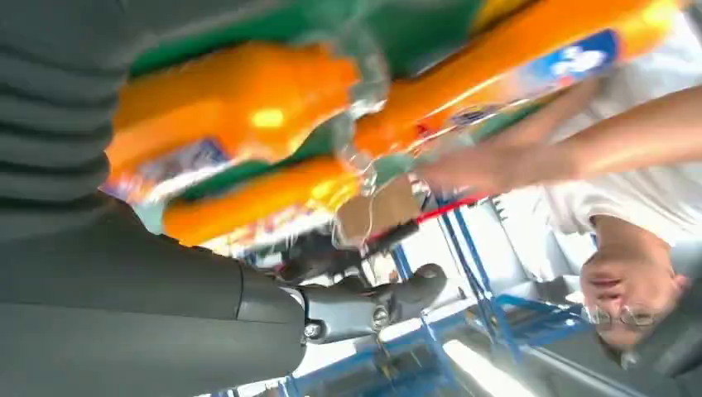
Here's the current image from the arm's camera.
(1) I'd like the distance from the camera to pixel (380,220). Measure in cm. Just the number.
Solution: 99.9
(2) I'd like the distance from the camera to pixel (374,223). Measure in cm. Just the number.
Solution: 99.8
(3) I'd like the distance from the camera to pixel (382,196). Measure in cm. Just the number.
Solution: 100.1
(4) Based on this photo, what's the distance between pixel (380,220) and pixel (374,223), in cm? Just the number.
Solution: 1.9
